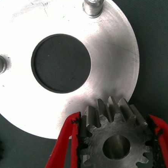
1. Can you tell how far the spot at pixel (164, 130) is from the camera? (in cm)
It's 7.2 cm away.
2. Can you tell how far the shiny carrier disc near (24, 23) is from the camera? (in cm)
It's 12.0 cm away.
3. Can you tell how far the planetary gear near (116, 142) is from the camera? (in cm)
It's 8.4 cm away.
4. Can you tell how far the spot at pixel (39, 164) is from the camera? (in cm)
It's 14.7 cm away.
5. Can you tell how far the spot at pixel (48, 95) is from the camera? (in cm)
It's 13.0 cm away.
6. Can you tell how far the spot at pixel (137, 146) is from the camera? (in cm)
It's 8.0 cm away.
